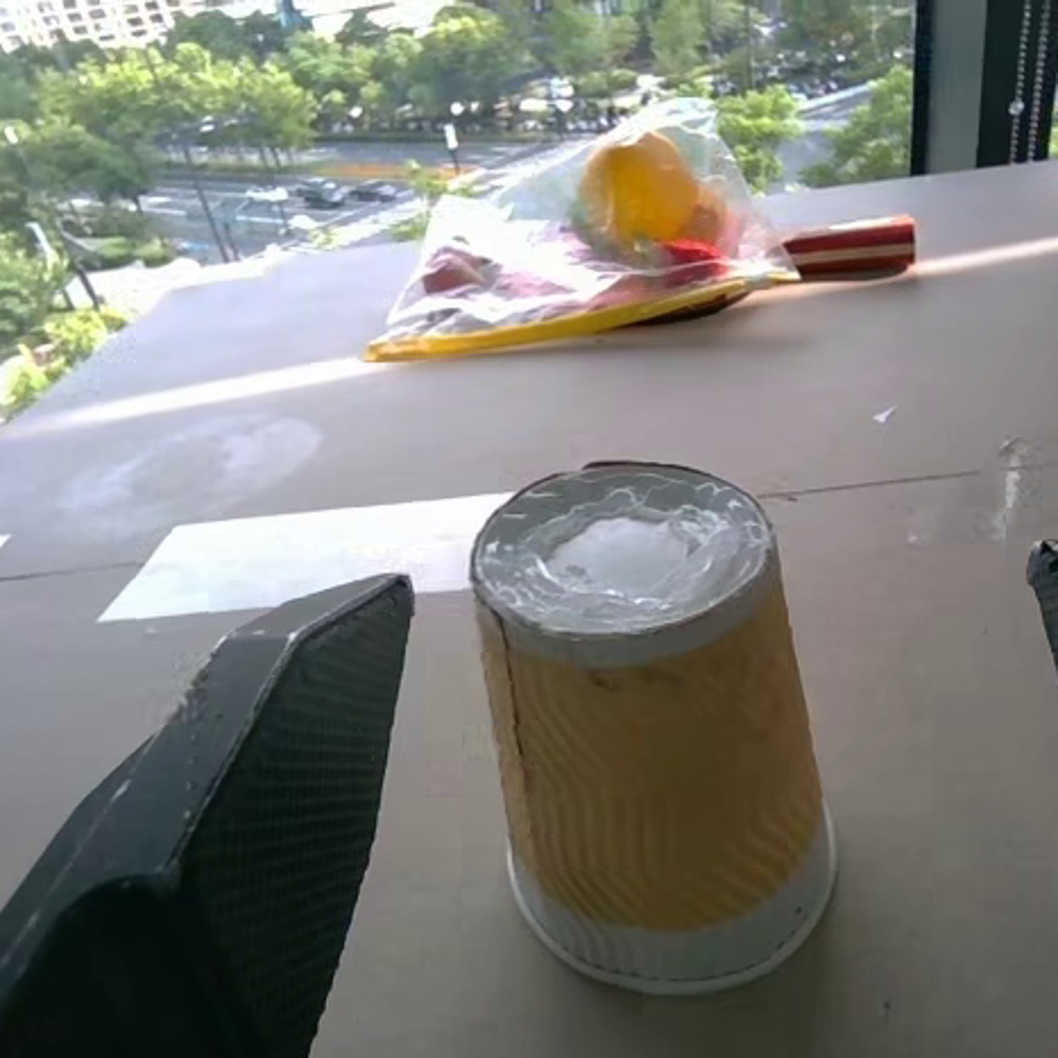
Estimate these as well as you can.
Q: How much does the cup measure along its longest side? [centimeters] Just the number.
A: 10.3
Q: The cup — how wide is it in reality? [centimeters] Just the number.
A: 5.9
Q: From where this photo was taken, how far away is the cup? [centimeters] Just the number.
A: 14.9
